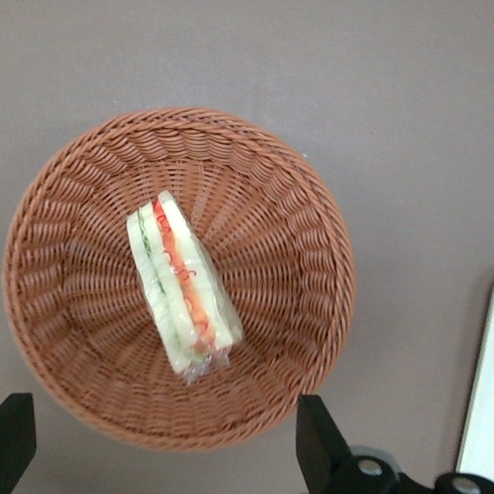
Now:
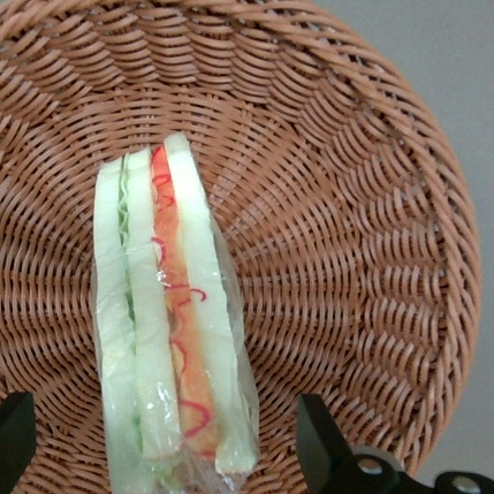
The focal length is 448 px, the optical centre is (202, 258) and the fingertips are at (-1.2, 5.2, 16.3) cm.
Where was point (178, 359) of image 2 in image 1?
[189, 304]
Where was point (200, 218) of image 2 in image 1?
[186, 235]
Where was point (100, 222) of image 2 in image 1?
[135, 249]
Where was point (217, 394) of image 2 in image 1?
[208, 314]
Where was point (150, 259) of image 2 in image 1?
[165, 262]
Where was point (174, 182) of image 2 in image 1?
[168, 218]
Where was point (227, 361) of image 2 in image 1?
[210, 298]
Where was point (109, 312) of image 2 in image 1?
[152, 292]
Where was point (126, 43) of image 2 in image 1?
[125, 150]
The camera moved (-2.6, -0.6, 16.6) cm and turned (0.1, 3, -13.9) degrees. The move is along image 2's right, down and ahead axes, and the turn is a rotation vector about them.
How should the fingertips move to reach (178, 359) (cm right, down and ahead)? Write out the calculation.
Match in image 1: (189, 304)
Lens distortion: small
Corrected for the turn = (189, 304) rotated by (-0.1, -3, 13.9) degrees = (155, 298)
Parallax in y = 298 - 359 = -61 px
Pixels from centre = 298 - 258 = 40 px
Depth = (focal length * move down - pixels from centre * move ahead) / parallax = (448 * (-0.6) - 40 * 16.6) / (-61) = (-268.8 - 664) / (-61) = -932.8 / (-61) = 15.3 cm
Right of the camera = (x - centre x) * depth / focal length = (178 - 202) * 15.3 / 448 = -0.8 cm
Down from the camera = (y - centre y) * depth / focal length = (359 - 258) * 15.3 / 448 = 3.4 cm
From the fingertips = (right, down, depth) - fingertips = (-0.8, 3.4, 15.3) - (-1.2, 5.2, 16.3) = (0.4, -1.8, -1.0) cm
Would the fingertips close on that exact spot? no
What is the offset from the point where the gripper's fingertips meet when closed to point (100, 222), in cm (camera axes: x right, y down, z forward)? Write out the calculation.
Match in image 1: (135, 249)
Lens distortion: small
Corrected for the turn = (135, 249) rotated by (-0.1, -3, 13.9) degrees = (115, 231)
Parallax in x = 115 - 100 = 15 px
Pixels from centre = 115 - 202 = -87 px
Depth = (focal length * move right - pixels from centre * move ahead) / parallax = (448 * (-2.6) - (-87) * 16.6) / 15 = (-1164.8 - (-1444.2)) / 15 = 279.4 / 15 = 18.6 cm
Right of the camera = (x - centre x) * depth / focal length = (100 - 202) * 18.6 / 448 = -4.2 cm
Down from the camera = (y - centre y) * depth / focal length = (222 - 258) * 18.6 / 448 = -1.5 cm
From the fingertips = (right, down, depth) - fingertips = (-4.2, -1.5, 18.6) - (-1.2, 5.2, 16.3) = (-3.0, -6.7, 2.3) cm
Would the fingertips close on that exact spot? no
